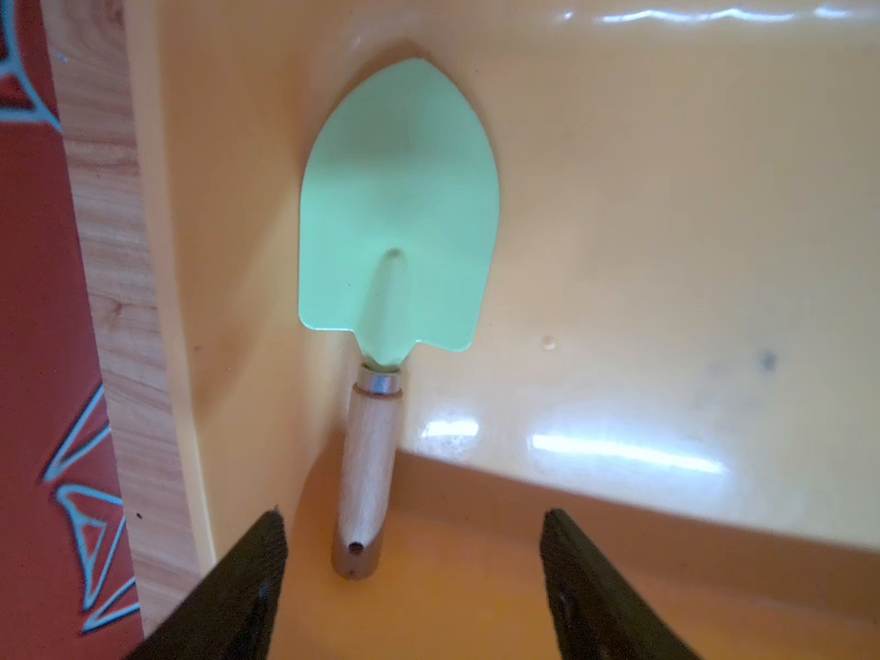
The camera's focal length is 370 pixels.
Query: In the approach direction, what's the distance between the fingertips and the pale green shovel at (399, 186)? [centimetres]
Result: 7.5
